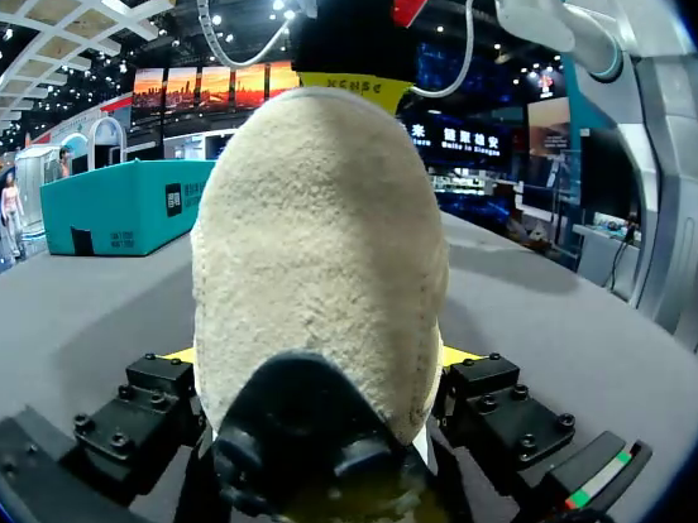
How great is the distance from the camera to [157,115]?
3.81m

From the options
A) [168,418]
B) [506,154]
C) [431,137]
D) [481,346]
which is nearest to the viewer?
[168,418]

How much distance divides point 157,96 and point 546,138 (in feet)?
23.32

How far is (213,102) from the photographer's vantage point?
4.10m

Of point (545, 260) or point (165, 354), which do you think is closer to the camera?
point (165, 354)

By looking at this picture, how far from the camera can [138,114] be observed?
3635 millimetres

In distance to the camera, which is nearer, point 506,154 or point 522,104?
point 506,154

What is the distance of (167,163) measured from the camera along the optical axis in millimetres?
346

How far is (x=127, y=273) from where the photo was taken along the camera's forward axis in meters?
0.25

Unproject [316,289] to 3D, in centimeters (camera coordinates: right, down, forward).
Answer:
(-0.7, 0.6, 5.5)

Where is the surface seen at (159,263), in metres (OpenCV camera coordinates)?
(-0.247, 0.006, 0.288)

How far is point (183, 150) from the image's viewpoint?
13.892ft

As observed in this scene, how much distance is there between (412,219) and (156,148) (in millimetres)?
6022

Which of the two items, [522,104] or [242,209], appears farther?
[522,104]

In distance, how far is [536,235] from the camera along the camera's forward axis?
2.99 metres

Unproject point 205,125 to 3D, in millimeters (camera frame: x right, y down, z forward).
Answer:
(-2802, -2657, 4216)

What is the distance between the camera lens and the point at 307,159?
0.182 ft

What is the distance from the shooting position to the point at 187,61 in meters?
3.55

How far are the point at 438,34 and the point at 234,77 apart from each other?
3965 mm

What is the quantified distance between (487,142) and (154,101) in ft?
19.53

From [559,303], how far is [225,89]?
5809mm

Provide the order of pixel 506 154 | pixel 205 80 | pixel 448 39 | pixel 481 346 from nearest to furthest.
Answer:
pixel 481 346 < pixel 506 154 < pixel 448 39 < pixel 205 80

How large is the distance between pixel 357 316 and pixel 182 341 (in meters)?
0.16
